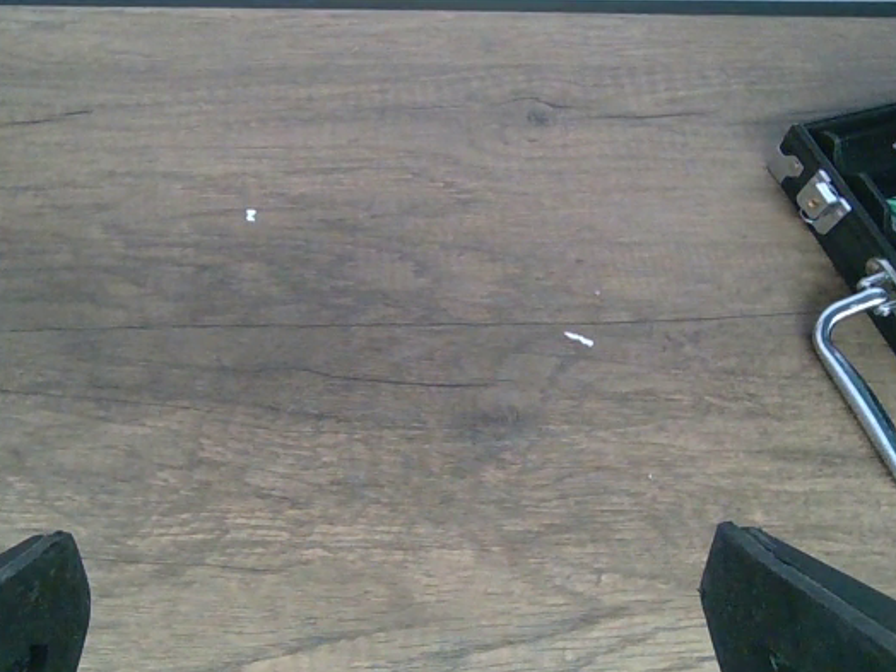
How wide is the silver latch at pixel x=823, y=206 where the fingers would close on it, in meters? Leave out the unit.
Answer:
0.023
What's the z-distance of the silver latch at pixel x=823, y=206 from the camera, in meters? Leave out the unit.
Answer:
0.339
